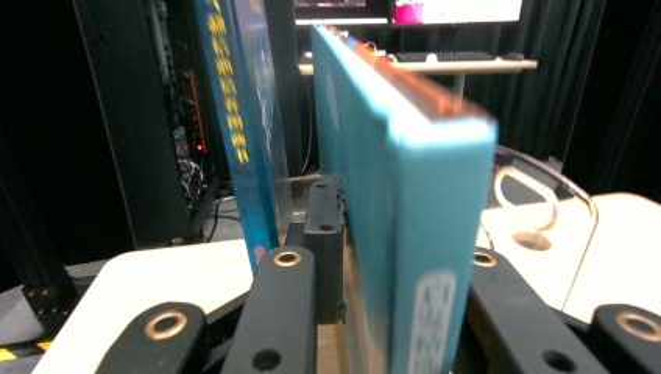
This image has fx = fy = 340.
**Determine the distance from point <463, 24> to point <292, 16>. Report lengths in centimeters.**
about 89 cm

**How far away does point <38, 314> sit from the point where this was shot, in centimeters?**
about 114 cm

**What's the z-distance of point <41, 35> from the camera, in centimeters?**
about 94 cm

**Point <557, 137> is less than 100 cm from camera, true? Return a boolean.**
false

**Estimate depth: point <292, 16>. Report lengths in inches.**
about 54 in

